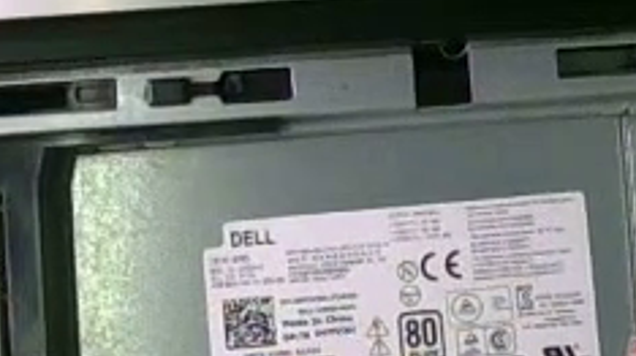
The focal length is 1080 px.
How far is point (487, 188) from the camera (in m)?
0.22
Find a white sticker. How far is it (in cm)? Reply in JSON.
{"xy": [417, 311], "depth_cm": 21.5}
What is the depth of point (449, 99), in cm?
20.8
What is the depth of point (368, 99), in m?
0.21
